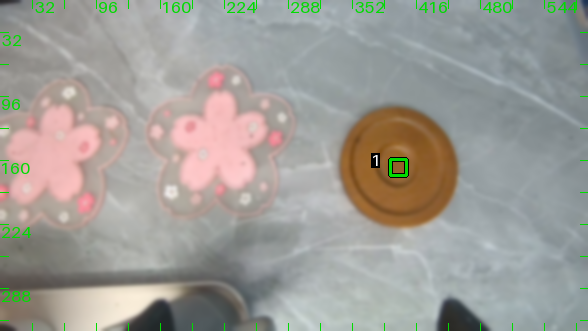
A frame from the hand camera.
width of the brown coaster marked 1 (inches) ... 4
